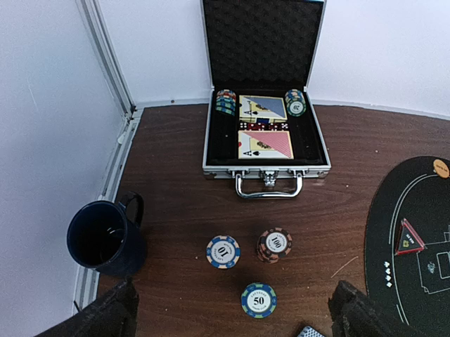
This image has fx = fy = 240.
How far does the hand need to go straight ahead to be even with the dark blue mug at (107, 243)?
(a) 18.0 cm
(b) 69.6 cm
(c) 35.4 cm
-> a
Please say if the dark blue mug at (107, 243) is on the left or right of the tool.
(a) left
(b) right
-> a
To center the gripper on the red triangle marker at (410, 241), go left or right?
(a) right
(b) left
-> a
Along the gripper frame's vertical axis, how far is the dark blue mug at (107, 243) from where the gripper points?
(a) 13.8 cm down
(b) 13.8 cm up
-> a
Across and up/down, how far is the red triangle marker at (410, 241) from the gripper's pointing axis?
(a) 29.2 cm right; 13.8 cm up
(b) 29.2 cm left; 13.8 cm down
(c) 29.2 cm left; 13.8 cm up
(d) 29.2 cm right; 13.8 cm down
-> d
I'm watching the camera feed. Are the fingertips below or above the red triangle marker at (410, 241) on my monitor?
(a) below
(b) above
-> a
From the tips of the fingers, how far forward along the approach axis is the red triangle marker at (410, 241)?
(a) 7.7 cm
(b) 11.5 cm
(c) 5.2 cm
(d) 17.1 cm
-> d
